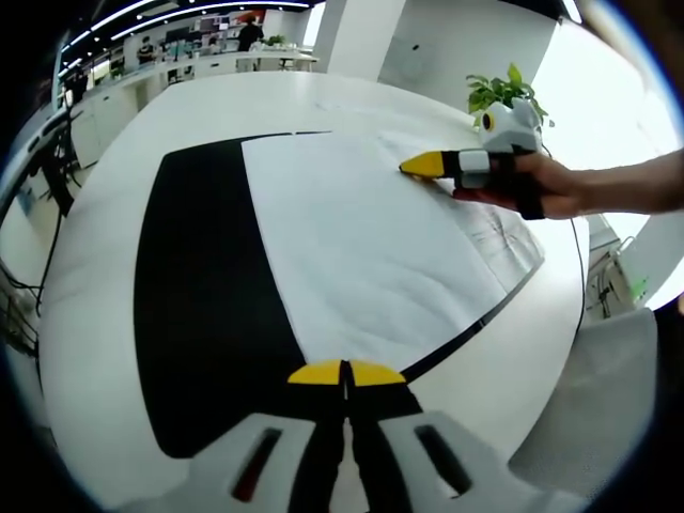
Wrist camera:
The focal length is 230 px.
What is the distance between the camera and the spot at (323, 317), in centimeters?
13.5 centimeters
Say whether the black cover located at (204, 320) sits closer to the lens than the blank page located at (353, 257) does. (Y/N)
Y
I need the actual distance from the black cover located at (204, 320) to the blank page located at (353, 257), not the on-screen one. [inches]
4.5 inches
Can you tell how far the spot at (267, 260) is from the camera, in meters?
0.152 meters
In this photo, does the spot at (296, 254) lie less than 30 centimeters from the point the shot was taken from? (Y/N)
Y
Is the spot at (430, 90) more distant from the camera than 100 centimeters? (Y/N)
Y
